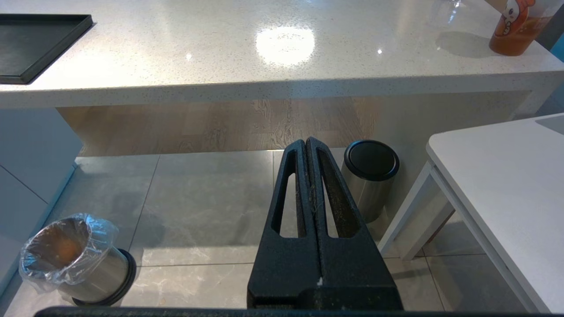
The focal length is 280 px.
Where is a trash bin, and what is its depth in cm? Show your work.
Position in the image: (67, 241)
Opposite edges: (68, 294), (93, 217)
Apparent span = sqrt((93 - 68)^2 + (294 - 217)^2) = 81 px
Physical span: about 24.9 cm
Distance = focal length * physical span / apparent span = 280 * 24.9 / 81 = 86.1 cm
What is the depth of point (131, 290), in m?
1.027
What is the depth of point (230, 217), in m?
1.206
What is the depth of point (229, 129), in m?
1.537
